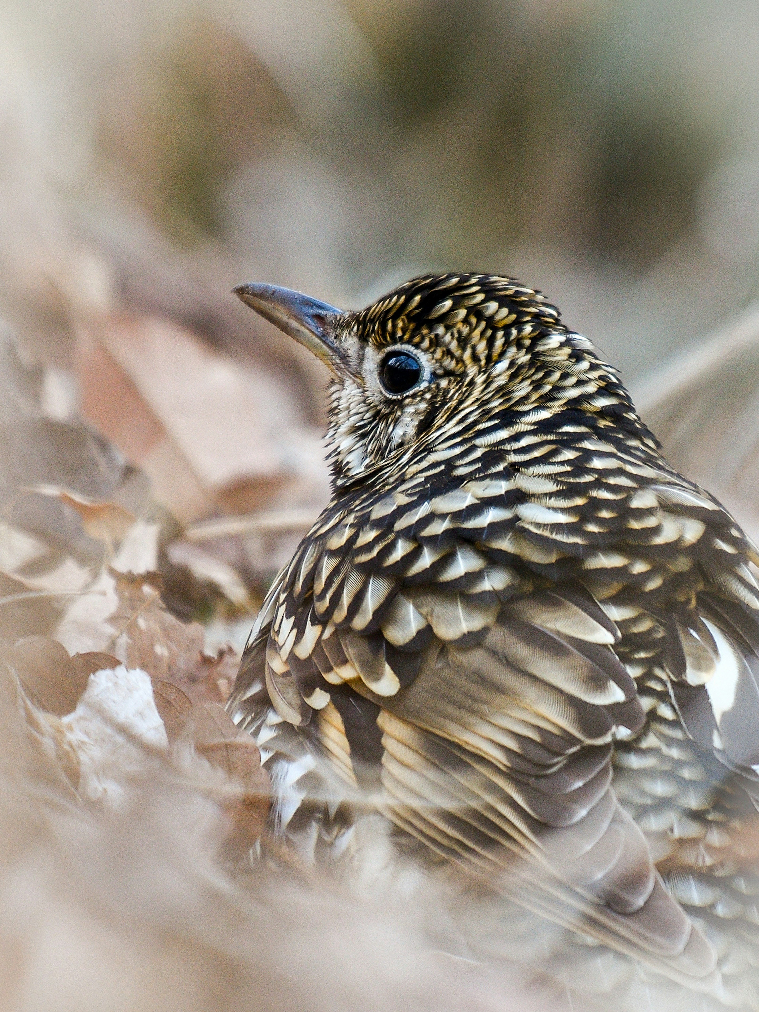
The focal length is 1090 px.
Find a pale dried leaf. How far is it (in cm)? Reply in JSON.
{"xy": [92, 513], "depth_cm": 19.9}
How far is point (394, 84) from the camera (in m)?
0.18
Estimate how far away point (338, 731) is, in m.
0.15
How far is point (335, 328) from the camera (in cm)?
20.6
